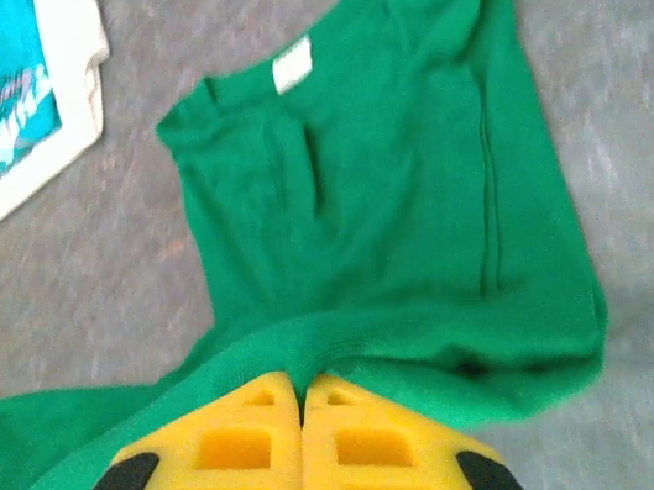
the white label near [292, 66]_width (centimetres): 3.0
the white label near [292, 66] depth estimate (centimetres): 30.4
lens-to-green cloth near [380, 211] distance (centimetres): 25.2
